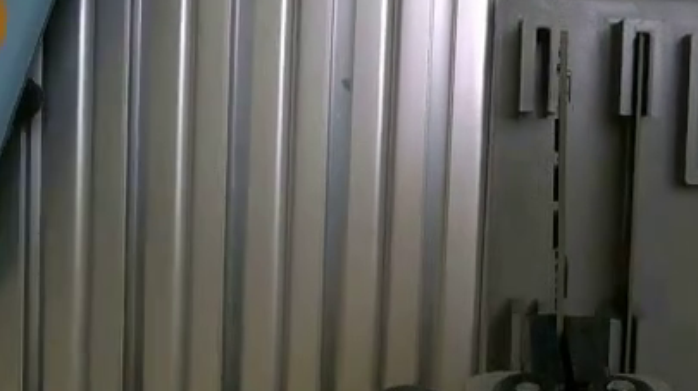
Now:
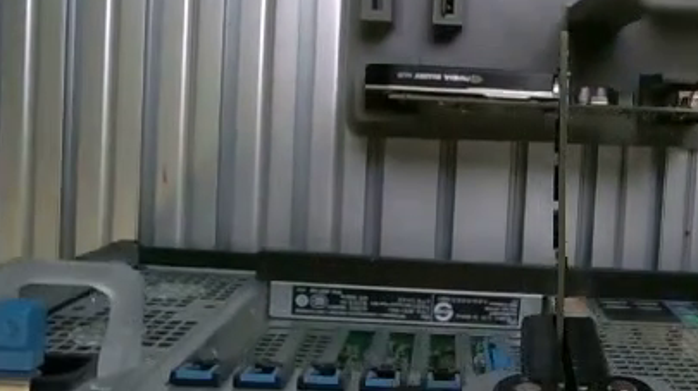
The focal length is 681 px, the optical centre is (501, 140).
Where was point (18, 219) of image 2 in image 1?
out of view
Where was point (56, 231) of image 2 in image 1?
out of view
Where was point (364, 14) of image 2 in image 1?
out of view
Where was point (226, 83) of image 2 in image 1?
out of view
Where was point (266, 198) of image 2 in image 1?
out of view
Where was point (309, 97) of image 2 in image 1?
out of view
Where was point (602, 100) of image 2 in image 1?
out of view
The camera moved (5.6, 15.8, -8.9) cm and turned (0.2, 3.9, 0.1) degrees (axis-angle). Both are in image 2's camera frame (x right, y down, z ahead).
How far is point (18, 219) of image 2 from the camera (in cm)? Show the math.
In image 1: out of view, so can't triangulate
Estimated depth ≈ 35.2 cm
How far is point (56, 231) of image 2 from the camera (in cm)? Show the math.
In image 1: out of view, so can't triangulate
Estimated depth ≈ 35.5 cm
